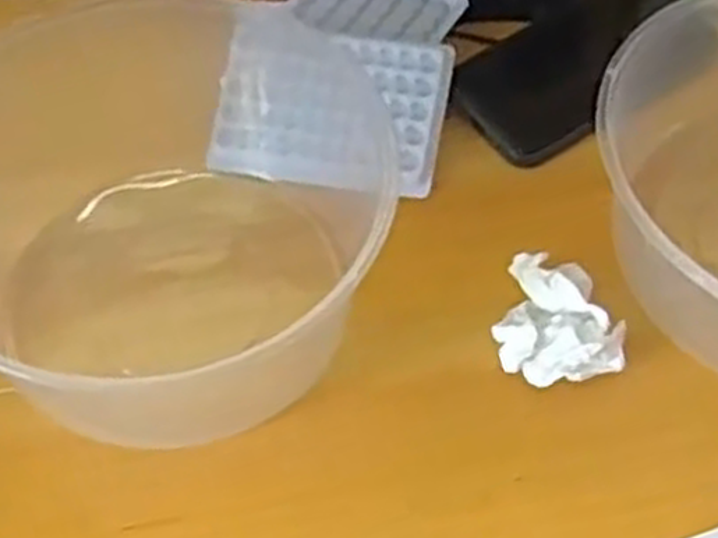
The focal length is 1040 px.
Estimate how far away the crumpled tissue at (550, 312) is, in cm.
51.8
